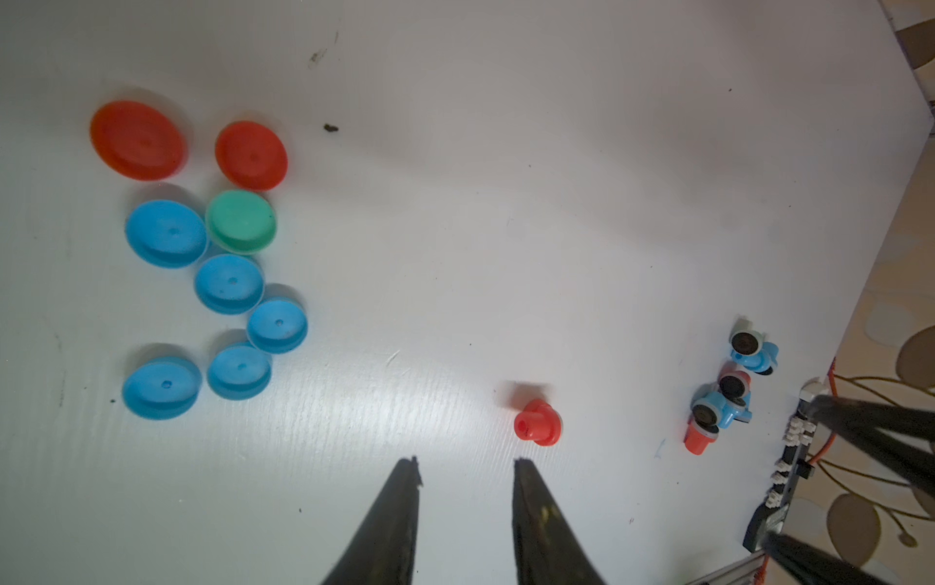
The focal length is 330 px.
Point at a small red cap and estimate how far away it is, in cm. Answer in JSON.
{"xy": [251, 157], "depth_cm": 14.2}
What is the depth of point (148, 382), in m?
0.145
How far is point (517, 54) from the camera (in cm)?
18.4
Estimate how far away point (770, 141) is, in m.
0.306
